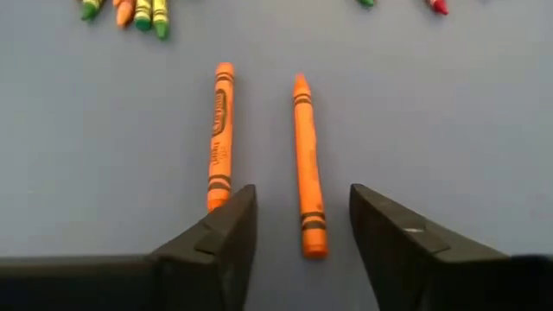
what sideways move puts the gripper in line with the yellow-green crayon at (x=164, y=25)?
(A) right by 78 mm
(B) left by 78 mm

B

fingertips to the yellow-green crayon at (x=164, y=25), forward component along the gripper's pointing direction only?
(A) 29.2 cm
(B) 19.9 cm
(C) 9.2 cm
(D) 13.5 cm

C

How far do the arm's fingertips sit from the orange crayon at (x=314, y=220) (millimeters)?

9 mm

